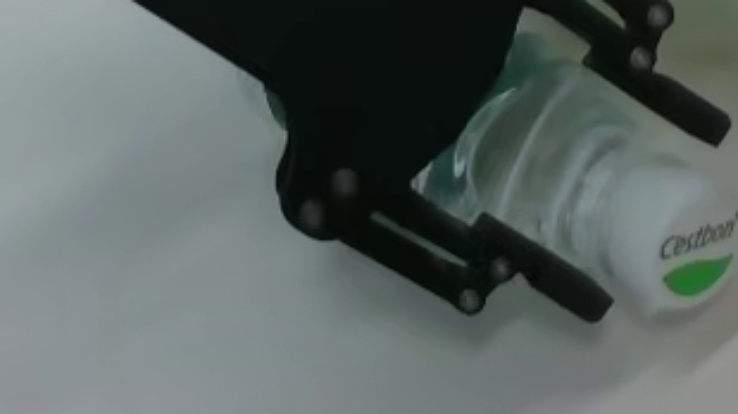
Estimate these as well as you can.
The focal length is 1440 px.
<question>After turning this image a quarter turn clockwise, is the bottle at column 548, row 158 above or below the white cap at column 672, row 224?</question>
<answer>Above</answer>
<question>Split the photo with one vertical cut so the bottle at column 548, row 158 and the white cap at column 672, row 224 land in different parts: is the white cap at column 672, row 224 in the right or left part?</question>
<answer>Right</answer>
